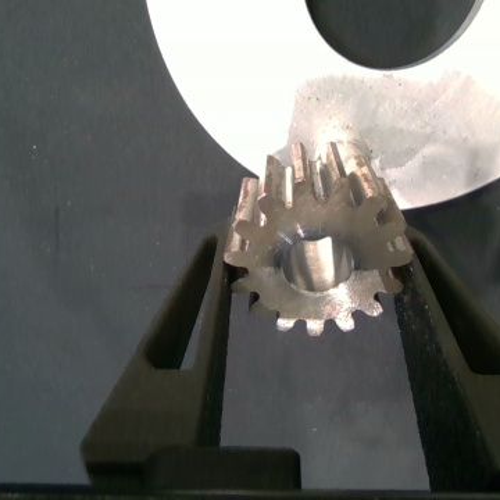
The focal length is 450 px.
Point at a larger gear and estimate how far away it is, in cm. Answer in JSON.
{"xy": [289, 210], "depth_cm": 9.9}
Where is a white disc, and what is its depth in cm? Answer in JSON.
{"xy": [453, 117], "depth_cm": 14.1}
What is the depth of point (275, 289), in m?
0.109
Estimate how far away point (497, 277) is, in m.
0.170
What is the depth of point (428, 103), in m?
0.139
